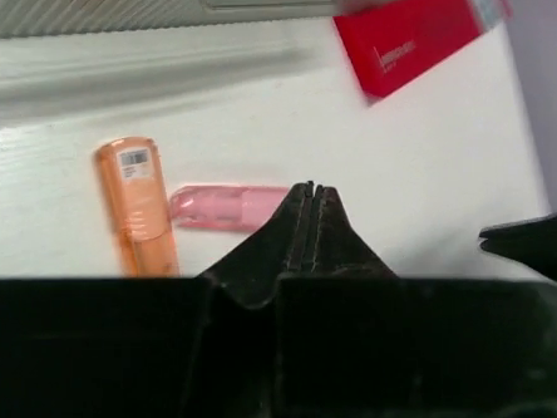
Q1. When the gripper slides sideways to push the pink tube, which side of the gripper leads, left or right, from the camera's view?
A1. Left

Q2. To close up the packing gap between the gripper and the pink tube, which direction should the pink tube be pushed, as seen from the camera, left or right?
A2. Right

